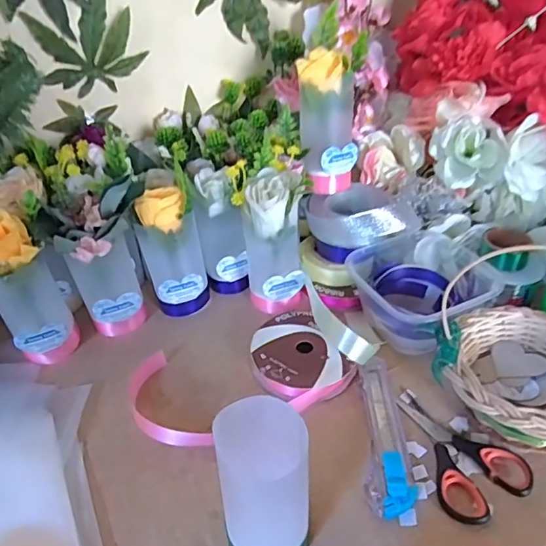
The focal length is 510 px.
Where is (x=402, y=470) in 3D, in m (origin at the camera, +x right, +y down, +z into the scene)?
(0.094, 0.142, 0.369)

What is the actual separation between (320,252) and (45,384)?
29.3 centimetres

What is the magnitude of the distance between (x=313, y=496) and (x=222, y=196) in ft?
0.91

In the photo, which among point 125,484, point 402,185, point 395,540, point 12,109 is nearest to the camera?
point 395,540

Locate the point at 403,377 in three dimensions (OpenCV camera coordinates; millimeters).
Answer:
(116, 93, 454)

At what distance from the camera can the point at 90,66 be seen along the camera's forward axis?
20.56 inches

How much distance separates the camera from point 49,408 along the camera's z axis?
1.437ft

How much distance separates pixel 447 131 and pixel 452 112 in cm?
1.9

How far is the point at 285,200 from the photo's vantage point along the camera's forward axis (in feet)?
1.47

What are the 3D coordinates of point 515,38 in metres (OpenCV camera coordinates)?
(0.262, -0.252, 0.552)

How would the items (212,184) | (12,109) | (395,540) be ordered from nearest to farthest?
(395,540)
(12,109)
(212,184)

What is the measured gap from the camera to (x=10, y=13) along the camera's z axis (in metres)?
0.46

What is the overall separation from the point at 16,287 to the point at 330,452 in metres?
0.30

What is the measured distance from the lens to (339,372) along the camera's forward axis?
1.426ft

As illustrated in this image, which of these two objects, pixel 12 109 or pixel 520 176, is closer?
pixel 12 109

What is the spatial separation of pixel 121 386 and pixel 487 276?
347mm

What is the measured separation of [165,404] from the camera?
44.2cm

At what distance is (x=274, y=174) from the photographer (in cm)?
46.8

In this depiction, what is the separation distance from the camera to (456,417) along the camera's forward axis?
0.41m

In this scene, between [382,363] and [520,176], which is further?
[520,176]

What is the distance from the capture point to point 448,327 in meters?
0.40

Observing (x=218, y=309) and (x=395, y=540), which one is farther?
(x=218, y=309)

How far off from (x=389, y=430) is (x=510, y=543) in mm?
107
